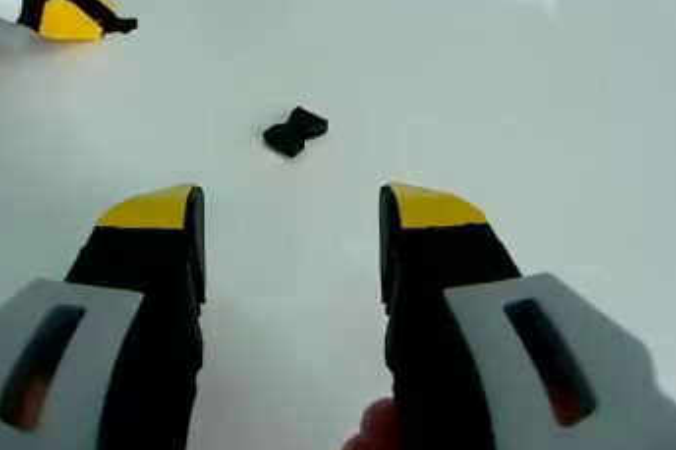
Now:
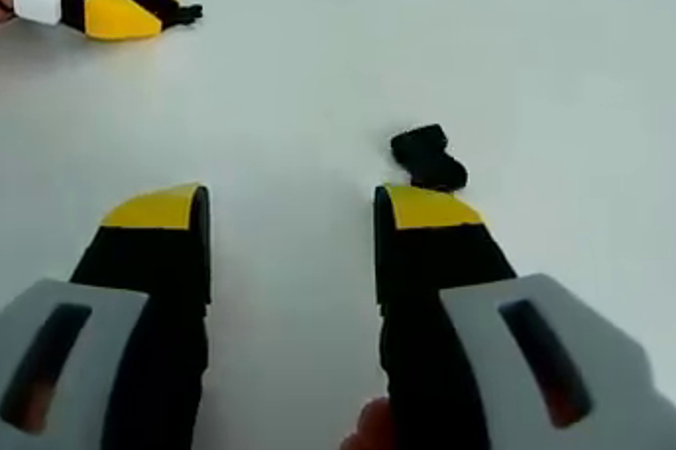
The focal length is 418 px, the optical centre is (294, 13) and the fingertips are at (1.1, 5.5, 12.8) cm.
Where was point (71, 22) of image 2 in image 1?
[28, 22]
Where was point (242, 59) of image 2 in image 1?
[168, 64]
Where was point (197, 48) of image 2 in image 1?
[131, 55]
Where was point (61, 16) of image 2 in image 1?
[20, 16]
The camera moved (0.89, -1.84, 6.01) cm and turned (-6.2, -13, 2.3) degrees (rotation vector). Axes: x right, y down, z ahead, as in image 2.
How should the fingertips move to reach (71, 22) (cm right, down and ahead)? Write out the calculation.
In image 1: (28, 22)
Lens distortion: too large to triangulate
Depth by eye ≈ 22.7 cm
Right of the camera ≈ -13.5 cm
Down from the camera ≈ 0.6 cm
Offset = (right, down, depth) − fingertips = (-13.5, 0.6, 22.7) − (1.1, 5.5, 12.8) = (-14.6, -4.9, 9.9) cm
Between the fingers? no
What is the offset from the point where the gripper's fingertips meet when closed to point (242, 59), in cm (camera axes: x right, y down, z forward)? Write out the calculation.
In image 1: (168, 64)
Lens distortion: small
Without the rotation = (168, 64) rotated by (6.2, 13, -2.3) degrees = (268, 20)
Disparity in y = 20 − 59 = -39 px
Pixels from centre = 20 − 13 = 7 px
Depth = (focal length × move down − pixels from centre × move ahead) / disparity = (418 × (-1.84) − 7 × 6.01) / (-39) = (-769.12 − 42.07) / (-39) = -811.19 / (-39) = 20.8 cm
Right of the camera = (x − centre x) × depth / focal length = (242 − 294) × 20.8 / 418 = -2.6 cm
Down from the camera = (y − centre y) × depth / focal length = (59 − 13) × 20.8 / 418 = 2.3 cm
Offset = (right, down, depth) − fingertips = (-2.6, 2.3, 20.8) − (1.1, 5.5, 12.8) = (-3.7, -3.2, 8.0) cm
Between the fingers? no
